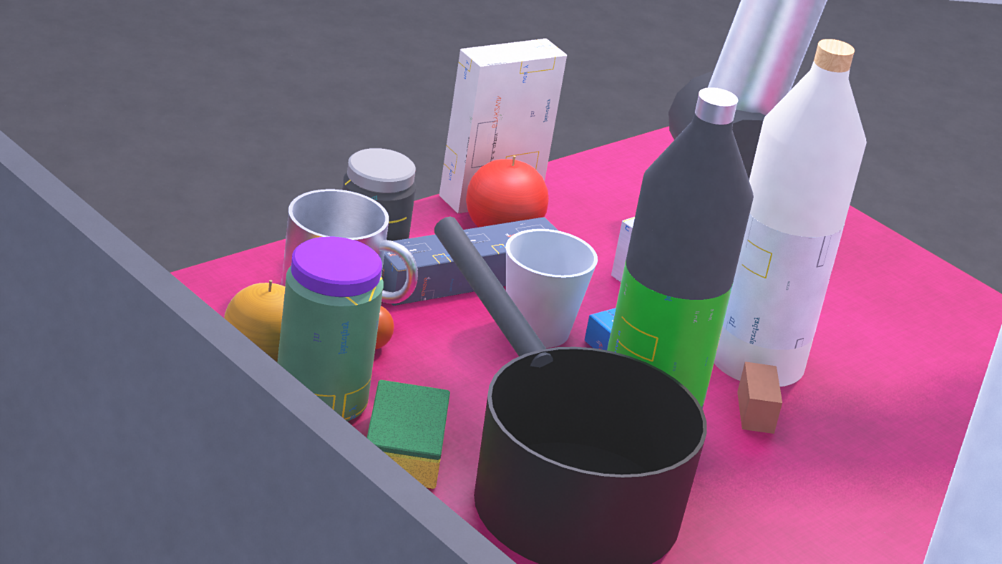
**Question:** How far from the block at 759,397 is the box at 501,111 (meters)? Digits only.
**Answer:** 0.41

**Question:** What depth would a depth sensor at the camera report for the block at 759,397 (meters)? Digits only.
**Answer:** 1.64

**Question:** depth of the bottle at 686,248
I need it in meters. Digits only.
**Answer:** 1.50

